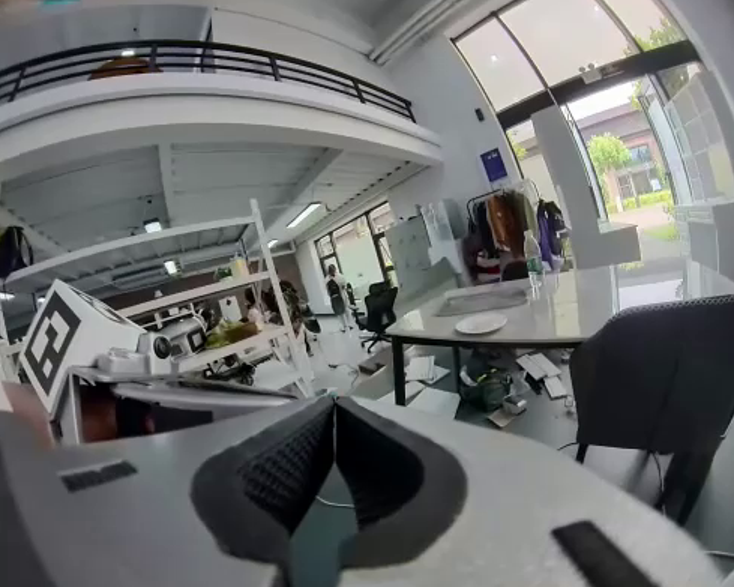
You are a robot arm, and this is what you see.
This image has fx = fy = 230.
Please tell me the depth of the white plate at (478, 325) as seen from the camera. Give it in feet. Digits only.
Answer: 2
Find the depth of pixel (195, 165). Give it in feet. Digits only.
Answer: 6
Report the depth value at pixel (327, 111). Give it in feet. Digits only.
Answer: 6
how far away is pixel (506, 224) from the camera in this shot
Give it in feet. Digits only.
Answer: 9
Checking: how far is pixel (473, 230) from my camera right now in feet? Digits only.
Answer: 11
